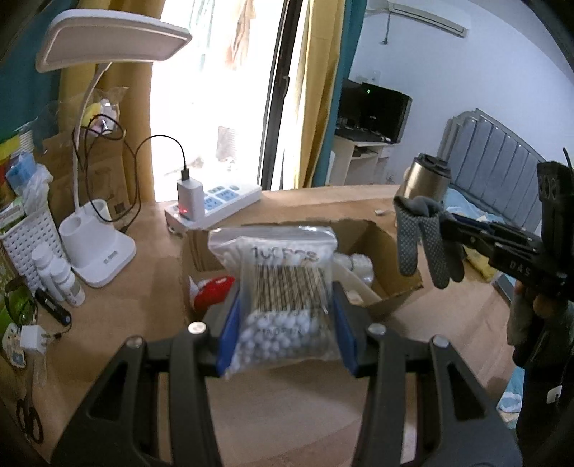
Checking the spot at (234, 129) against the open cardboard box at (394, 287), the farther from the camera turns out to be the spot at (234, 129).
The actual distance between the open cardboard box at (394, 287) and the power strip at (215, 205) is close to 0.308 meters.
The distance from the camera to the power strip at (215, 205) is 0.359 meters.
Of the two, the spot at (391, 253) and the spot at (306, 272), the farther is the spot at (391, 253).
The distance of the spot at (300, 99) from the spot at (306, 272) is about 0.929 meters.
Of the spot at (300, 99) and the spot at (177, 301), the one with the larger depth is the spot at (300, 99).
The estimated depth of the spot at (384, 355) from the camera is 0.061 meters.
